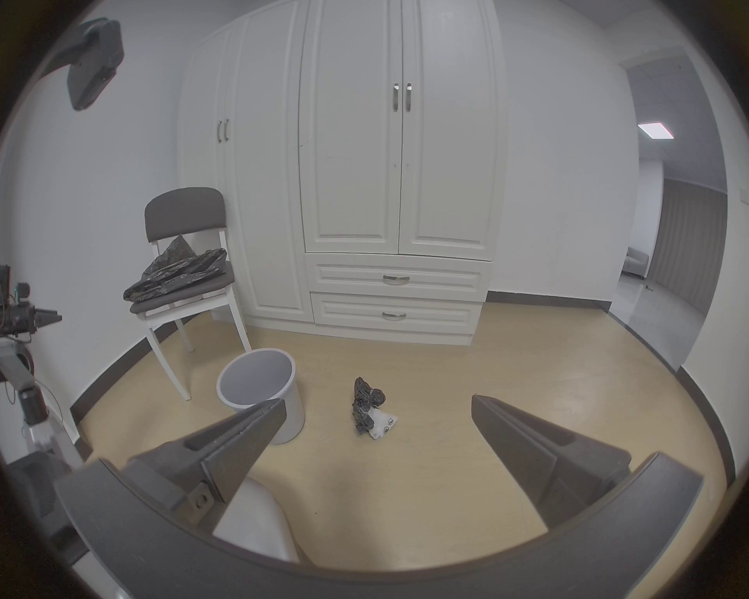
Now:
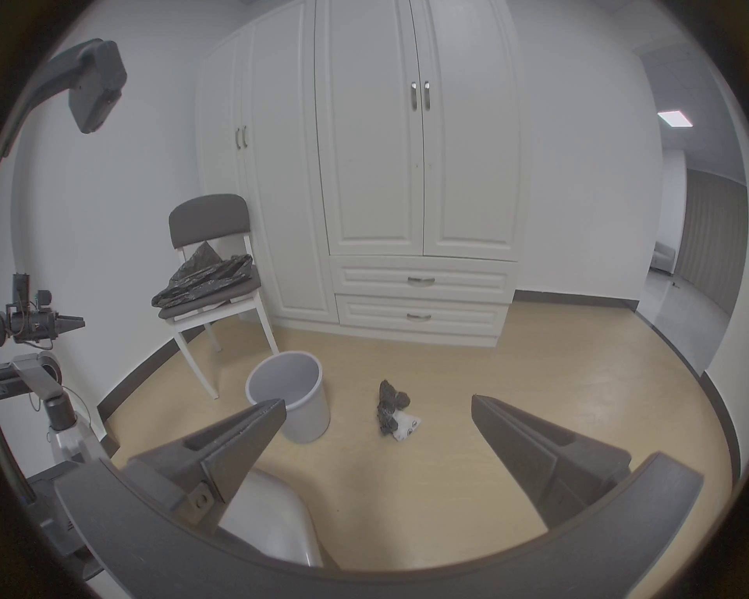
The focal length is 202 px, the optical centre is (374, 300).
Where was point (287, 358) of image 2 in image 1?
[260, 356]
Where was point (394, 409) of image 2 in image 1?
[370, 406]
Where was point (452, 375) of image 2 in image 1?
[428, 373]
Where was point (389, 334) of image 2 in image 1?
[365, 333]
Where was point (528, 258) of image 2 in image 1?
[502, 260]
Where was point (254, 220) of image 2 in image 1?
[230, 215]
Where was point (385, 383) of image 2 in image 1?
[360, 380]
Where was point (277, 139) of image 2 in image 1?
[258, 134]
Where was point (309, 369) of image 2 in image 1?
[282, 367]
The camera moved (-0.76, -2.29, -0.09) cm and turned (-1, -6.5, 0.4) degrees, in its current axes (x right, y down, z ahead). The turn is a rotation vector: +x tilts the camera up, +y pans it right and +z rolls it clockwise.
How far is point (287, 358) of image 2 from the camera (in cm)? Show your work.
Match in image 1: (260, 356)
Lens distortion: too large to triangulate
Estimated depth ≈ 62.0 cm
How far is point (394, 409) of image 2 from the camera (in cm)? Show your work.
Match in image 1: (370, 406)
Lens distortion: too large to triangulate
Estimated depth ≈ 54.4 cm
